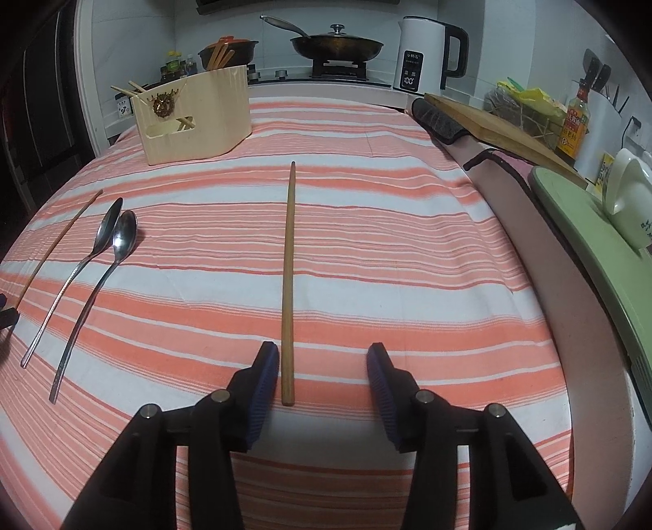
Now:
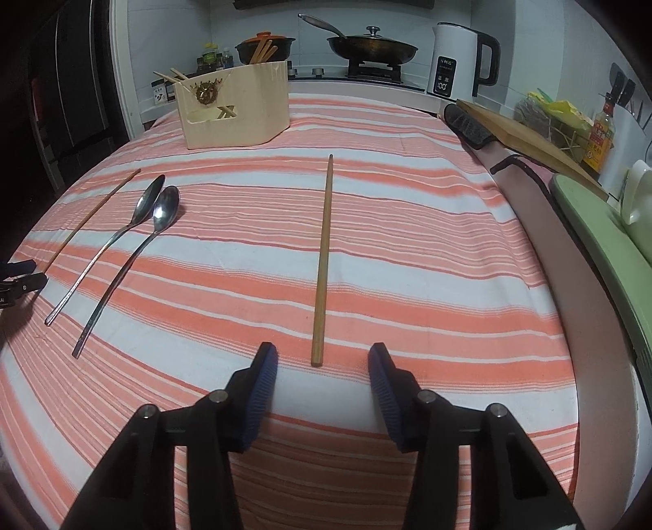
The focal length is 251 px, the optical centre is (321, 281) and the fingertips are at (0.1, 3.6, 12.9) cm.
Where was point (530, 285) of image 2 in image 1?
[513, 290]
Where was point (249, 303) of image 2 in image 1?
[213, 340]
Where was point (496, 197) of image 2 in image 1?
[471, 194]
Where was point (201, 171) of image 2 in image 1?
[160, 190]
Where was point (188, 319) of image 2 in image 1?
[154, 359]
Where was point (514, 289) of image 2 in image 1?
[496, 297]
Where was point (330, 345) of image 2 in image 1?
[302, 381]
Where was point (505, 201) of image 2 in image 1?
[481, 197]
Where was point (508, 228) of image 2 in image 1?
[485, 227]
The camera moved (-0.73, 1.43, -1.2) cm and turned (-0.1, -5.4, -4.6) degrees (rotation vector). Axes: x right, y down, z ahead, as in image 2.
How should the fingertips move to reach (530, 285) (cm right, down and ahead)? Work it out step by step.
In image 1: (513, 290)
Lens distortion: too large to triangulate
Depth ≈ 13.8 cm
Right of the camera ≈ 15.5 cm
Down from the camera ≈ 0.3 cm
Offset = (right, down, depth) − fingertips = (15.5, 0.3, 13.8) − (0.1, 3.6, 12.9) = (15.4, -3.3, 0.9) cm
Between the fingers? no
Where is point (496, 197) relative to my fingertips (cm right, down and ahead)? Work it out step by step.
In image 1: (471, 194)
Lens distortion: too large to triangulate
Depth ≈ 21.3 cm
Right of the camera ≈ 19.1 cm
Down from the camera ≈ -9.2 cm
Offset = (right, down, depth) − fingertips = (19.1, -9.2, 21.3) − (0.1, 3.6, 12.9) = (19.0, -12.8, 8.4) cm
Between the fingers? no
